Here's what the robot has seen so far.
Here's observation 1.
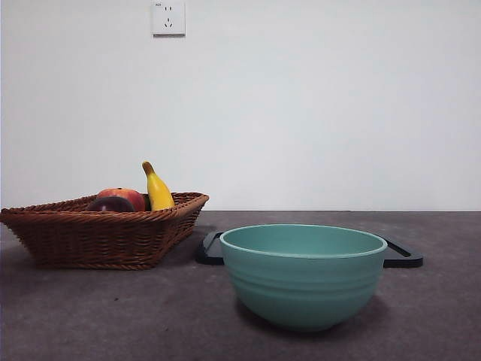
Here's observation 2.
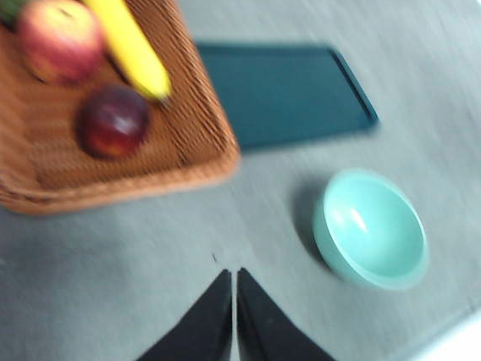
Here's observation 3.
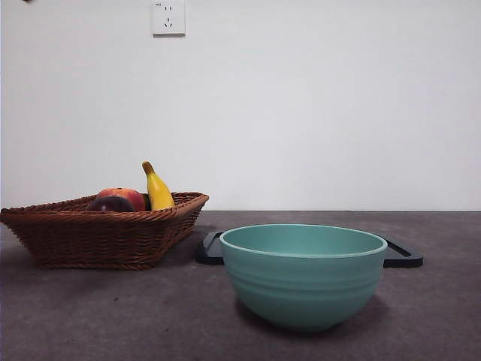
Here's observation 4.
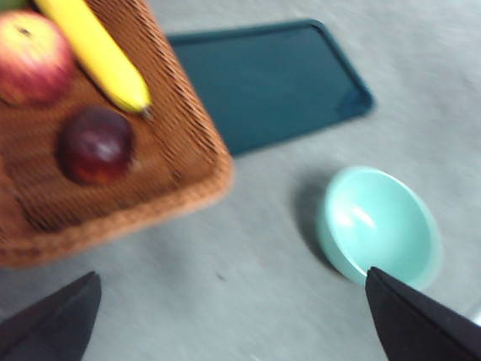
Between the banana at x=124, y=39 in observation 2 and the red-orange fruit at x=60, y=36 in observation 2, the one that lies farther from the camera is the banana.
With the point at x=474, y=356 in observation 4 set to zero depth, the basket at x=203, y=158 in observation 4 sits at 26.4cm.
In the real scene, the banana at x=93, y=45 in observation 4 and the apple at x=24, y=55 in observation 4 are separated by 7.0cm, point to point.
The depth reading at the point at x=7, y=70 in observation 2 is 33.7cm.
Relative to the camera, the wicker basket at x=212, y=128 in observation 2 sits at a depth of 35.8cm.
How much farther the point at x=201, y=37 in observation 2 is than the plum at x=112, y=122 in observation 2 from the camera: 18.6cm.
